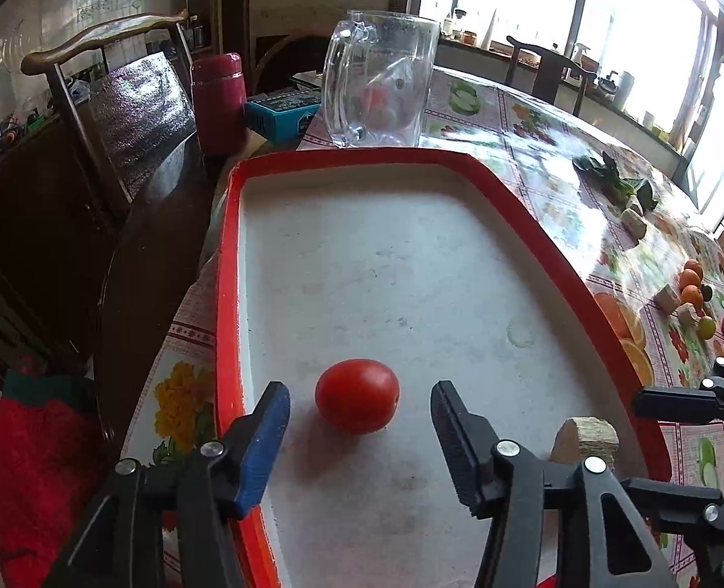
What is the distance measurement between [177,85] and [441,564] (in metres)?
0.826

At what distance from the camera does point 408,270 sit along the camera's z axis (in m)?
0.193

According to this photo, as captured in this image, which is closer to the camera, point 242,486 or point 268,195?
point 242,486

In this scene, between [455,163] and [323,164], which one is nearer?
[323,164]

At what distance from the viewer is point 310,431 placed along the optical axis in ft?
0.417

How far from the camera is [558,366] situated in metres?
0.158

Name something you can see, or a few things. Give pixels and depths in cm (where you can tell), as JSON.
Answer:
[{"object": "red-rimmed tray", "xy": [228, 279], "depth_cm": 14.9}, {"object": "teal box", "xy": [284, 112], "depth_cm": 28.6}, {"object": "red tomato", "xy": [357, 396], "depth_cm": 11.3}, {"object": "wooden chair", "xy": [106, 31]}, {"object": "maroon flask", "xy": [218, 102], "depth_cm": 29.3}, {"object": "glass mug", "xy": [380, 76]}]

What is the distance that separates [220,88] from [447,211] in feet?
0.971

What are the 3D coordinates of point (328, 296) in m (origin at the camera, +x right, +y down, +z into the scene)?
(-0.019, 0.001, 0.175)

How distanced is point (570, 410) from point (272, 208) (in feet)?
0.784

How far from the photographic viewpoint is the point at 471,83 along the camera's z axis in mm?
394

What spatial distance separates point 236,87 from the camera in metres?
0.293

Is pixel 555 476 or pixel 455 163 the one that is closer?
pixel 555 476

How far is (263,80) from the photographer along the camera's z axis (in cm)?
147.1

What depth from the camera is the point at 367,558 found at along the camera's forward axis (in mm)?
93

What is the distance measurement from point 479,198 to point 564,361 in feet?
0.512

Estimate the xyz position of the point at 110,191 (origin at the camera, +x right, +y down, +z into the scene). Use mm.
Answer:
(-442, -188, 398)

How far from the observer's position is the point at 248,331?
0.157 metres
